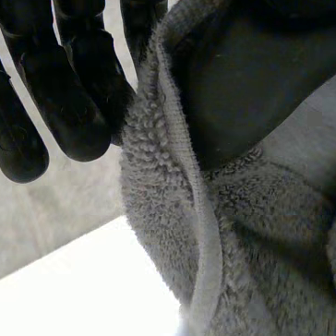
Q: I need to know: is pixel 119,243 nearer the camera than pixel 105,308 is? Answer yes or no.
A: no
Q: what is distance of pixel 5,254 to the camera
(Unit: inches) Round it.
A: 23
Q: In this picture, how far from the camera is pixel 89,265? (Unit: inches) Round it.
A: 22
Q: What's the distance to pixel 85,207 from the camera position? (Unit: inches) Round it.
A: 27
